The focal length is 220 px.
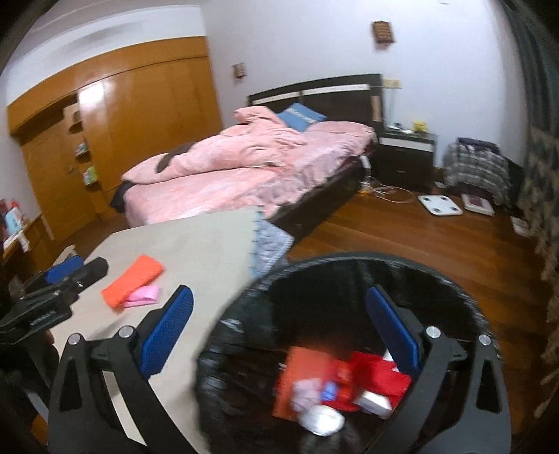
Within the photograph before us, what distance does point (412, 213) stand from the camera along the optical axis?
127.7 centimetres

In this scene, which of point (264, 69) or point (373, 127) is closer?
point (373, 127)

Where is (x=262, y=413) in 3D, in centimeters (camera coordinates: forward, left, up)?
(21.1, 2.5, -25.1)

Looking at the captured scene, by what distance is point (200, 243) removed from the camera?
0.448 metres

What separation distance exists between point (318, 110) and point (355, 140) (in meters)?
0.849

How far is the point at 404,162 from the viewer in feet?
4.839

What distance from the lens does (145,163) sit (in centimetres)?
158.7

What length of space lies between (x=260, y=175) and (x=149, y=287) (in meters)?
0.764

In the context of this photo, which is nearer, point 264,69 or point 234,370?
point 234,370

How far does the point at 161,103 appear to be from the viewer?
2492 mm

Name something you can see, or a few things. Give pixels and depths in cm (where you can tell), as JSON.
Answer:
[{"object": "red cloth", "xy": [377, 373], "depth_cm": 21.0}, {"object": "beige-covered table", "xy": [195, 241], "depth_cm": 45.8}, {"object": "pink sock", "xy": [307, 394], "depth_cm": 22.2}, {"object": "black-lined trash bin", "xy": [349, 256], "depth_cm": 30.7}, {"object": "white wad", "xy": [322, 418]}]

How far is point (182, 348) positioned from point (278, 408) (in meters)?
0.170

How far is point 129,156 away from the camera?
242.1 centimetres

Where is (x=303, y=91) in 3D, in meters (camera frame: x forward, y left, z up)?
(2.086, -0.261, 1.584)

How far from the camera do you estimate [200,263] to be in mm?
387

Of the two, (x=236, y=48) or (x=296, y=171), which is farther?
(x=236, y=48)

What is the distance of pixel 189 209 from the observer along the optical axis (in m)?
0.775

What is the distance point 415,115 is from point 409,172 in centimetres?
60.7
